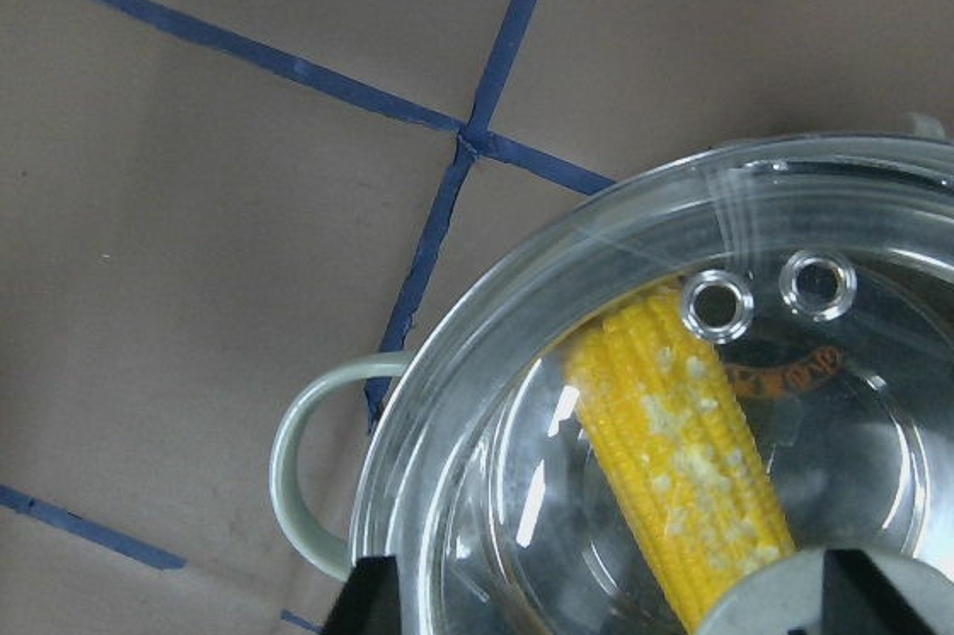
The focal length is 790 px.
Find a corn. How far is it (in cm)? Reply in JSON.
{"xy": [660, 412], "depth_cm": 24.1}
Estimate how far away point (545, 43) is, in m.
0.33
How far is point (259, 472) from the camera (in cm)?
36.2
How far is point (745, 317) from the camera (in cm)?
24.2
